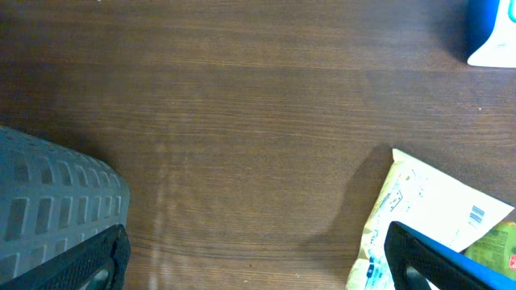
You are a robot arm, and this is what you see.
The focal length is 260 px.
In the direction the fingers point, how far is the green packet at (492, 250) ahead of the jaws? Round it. ~14 centimeters
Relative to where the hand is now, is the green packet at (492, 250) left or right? right
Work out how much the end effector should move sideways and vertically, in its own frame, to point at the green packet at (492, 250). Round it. right: 26 centimeters / down: 16 centimeters
